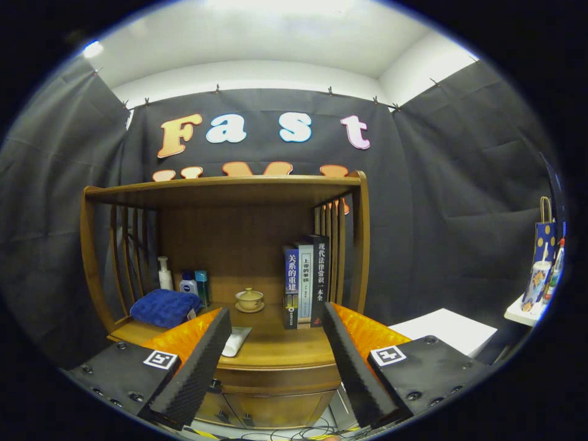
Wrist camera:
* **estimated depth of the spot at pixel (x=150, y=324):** 36 cm
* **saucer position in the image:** (x=249, y=310)
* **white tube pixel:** (x=237, y=341)
